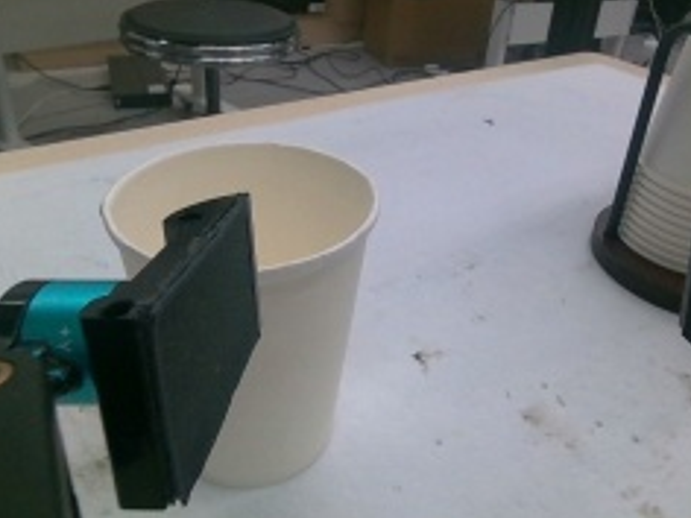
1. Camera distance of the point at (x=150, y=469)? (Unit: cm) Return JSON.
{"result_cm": 7.7}
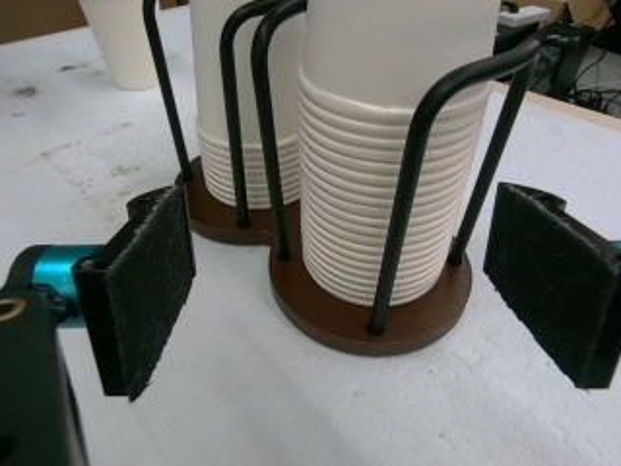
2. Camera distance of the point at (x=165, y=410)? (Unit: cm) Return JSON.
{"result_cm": 17.8}
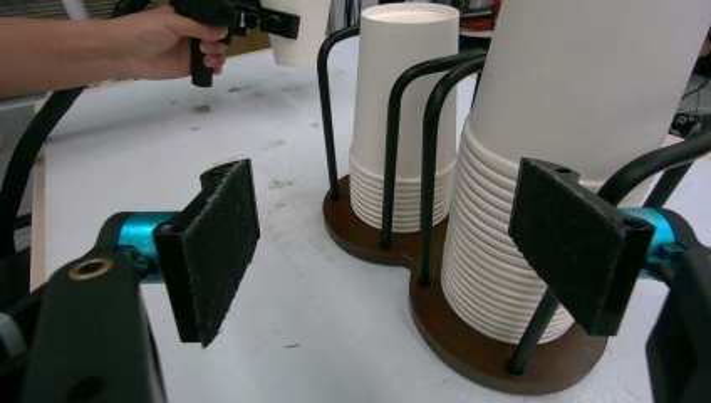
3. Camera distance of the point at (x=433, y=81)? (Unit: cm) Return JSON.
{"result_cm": 20.3}
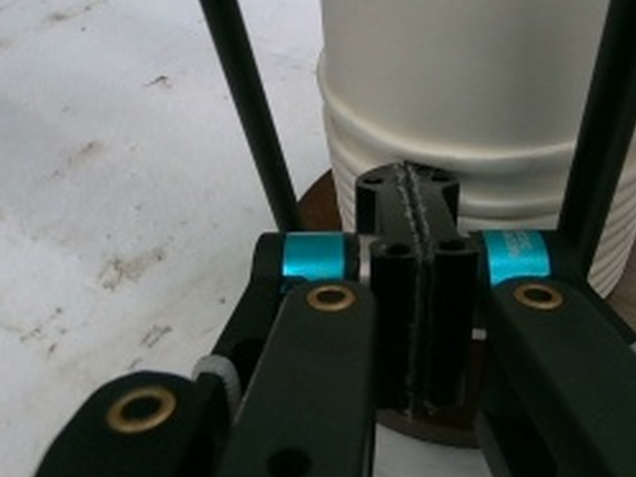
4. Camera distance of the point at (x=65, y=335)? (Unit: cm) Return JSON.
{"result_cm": 16.7}
